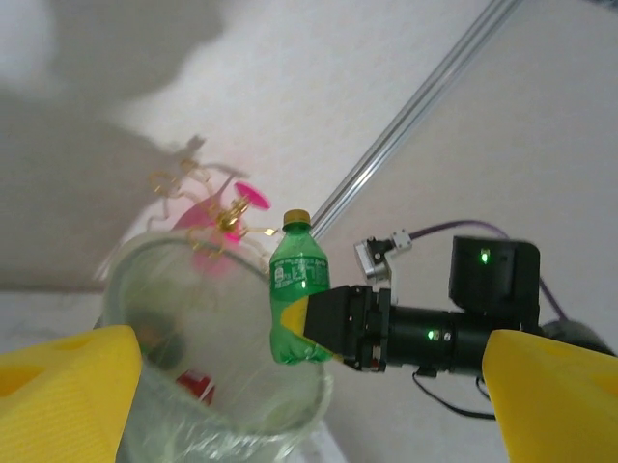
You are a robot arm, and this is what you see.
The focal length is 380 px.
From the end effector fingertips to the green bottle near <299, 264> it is 28.0 cm.
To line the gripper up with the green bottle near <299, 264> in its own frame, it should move 1.3 cm left and 14.2 cm down.
